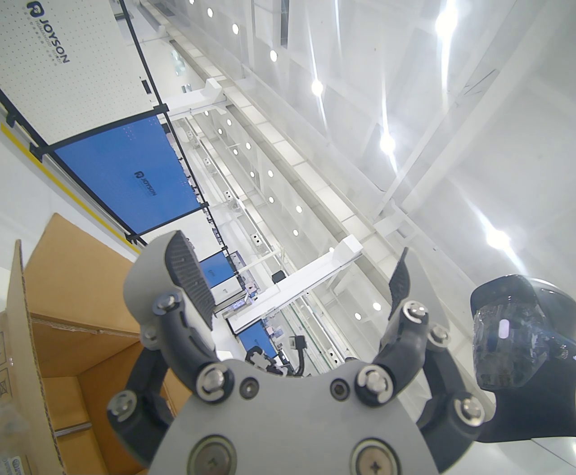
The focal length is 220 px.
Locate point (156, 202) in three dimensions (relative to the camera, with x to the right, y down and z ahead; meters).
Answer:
(-1.677, -0.433, 2.581)

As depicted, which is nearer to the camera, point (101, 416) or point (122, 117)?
point (101, 416)

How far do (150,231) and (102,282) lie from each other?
10.047 feet

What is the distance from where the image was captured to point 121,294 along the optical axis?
0.371 metres

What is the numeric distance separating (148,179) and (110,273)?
2.453 meters

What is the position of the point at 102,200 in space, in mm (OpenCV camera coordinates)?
(-2038, -395, 2197)

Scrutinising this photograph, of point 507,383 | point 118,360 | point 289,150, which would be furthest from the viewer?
point 289,150

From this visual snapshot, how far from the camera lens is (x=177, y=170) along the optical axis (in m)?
2.419

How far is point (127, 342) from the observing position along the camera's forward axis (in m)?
0.421

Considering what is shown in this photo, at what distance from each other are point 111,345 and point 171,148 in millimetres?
2325

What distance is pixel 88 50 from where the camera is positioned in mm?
1332

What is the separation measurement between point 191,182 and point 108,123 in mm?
1015

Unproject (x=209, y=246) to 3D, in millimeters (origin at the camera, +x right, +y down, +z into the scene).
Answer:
(-1515, 166, 3836)

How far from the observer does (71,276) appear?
0.895 feet

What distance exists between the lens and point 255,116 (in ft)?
22.481

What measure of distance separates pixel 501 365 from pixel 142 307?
509mm

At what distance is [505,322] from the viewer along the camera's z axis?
0.358 meters

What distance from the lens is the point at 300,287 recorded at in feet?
19.647

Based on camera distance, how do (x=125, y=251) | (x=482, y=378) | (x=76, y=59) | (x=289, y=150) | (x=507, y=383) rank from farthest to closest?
(x=289, y=150) → (x=125, y=251) → (x=76, y=59) → (x=482, y=378) → (x=507, y=383)

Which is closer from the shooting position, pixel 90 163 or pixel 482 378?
pixel 482 378

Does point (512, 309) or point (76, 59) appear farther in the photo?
point (76, 59)

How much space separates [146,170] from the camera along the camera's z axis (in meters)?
2.218

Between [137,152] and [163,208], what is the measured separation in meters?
0.830
